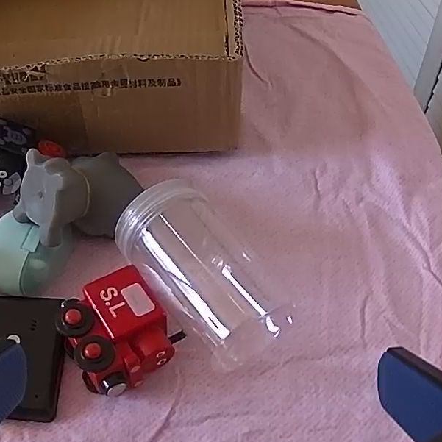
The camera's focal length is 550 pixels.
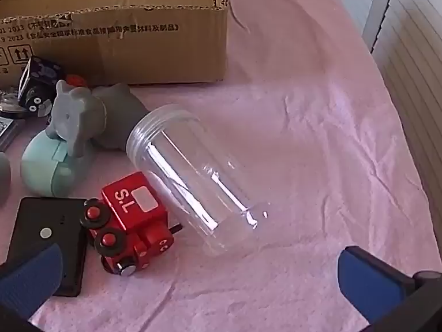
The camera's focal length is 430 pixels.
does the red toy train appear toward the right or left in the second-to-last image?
left

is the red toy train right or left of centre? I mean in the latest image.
left

